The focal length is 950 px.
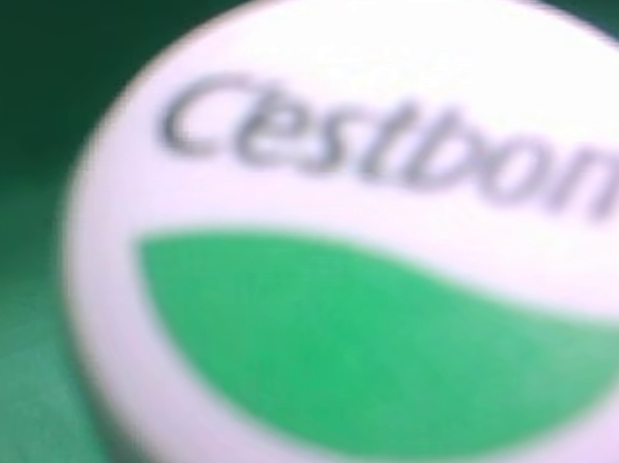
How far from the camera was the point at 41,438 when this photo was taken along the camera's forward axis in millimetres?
348

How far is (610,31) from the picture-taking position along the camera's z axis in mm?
435

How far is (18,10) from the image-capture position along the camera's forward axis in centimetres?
42.1

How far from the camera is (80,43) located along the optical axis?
0.416 metres

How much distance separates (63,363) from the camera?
35.8cm

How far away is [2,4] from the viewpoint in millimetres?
422
